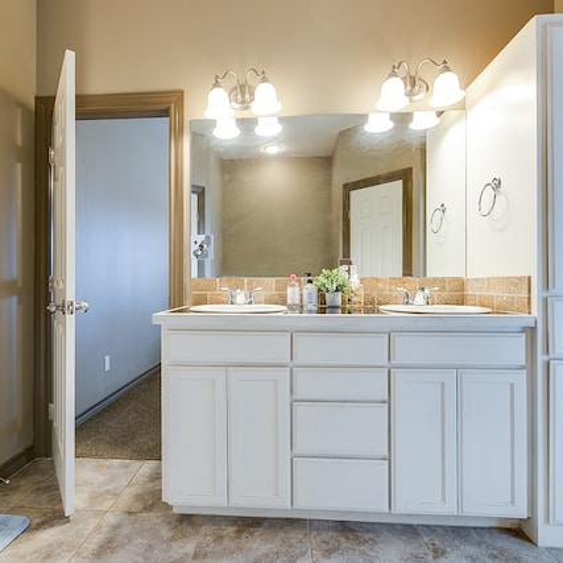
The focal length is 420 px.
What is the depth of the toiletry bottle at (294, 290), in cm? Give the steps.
Edge pixels: (293, 273), (293, 312)
Real size: about 19.0 cm
Size in pixels = 312 - 273 = 39 px
Distance from the camera = focal length * real size / size in pixels = 420 * 19.0 / 39 = 204.6 cm
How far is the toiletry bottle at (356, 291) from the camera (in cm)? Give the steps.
Edge pixels: (355, 265), (353, 313)
Real size: about 22.9 cm
Size in pixels = sqrt((355 - 353)^2 + (313 - 265)^2) = 48 px
Distance from the camera = focal length * real size / size in pixels = 420 * 22.9 / 48 = 200.4 cm
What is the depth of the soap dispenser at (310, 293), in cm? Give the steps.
Edge pixels: (309, 273), (309, 313)
Real size: about 19.2 cm
Size in pixels = 313 - 273 = 40 px
Distance from the camera = focal length * real size / size in pixels = 420 * 19.2 / 40 = 201.6 cm
